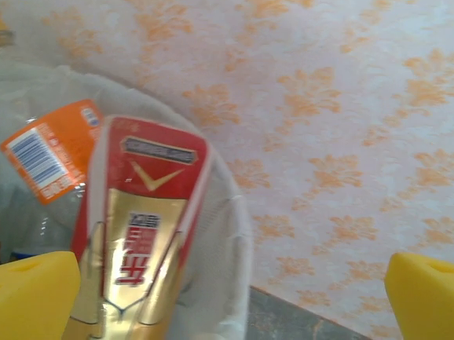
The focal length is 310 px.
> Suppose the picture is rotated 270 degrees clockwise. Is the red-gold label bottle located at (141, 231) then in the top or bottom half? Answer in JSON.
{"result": "bottom"}
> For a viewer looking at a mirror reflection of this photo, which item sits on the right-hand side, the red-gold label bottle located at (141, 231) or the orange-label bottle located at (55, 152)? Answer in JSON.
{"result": "the orange-label bottle"}
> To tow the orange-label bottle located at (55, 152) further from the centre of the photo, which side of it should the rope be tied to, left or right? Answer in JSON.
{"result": "left"}
